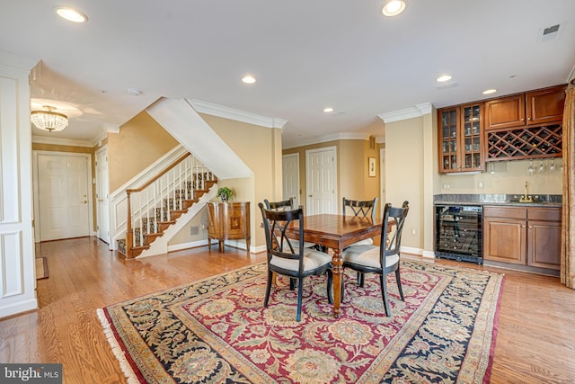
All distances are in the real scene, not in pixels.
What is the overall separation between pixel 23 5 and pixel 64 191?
5606 mm

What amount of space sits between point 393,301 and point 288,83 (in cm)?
269

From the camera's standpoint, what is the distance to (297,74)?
115 inches

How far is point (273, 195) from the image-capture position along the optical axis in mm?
4977

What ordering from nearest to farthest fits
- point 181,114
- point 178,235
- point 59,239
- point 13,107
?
point 13,107 < point 181,114 < point 178,235 < point 59,239

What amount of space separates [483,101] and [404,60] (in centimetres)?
210

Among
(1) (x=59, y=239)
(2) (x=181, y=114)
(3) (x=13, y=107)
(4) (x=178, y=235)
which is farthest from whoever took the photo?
(1) (x=59, y=239)

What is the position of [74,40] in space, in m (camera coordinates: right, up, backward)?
(-1.81, 1.28, -2.18)

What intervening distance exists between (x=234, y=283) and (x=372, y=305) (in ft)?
5.12

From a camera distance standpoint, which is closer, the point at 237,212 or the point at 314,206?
the point at 237,212

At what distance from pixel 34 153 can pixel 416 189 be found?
778 cm

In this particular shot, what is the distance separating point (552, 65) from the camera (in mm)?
2789

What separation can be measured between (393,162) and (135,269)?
14.5 ft

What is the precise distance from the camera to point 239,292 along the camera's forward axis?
9.10ft

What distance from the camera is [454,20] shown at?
2.00m

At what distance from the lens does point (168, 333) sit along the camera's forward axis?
6.57ft

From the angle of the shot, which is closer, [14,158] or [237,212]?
[14,158]

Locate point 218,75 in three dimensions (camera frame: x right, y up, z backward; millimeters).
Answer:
(-783, 1320, -2934)

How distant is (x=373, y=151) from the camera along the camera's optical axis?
6.67 m

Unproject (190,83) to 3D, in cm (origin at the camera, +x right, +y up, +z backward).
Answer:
(-118, 131, -311)

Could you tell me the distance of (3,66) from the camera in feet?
7.65

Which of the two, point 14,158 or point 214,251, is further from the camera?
point 214,251

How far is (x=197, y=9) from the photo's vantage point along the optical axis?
1.83 m
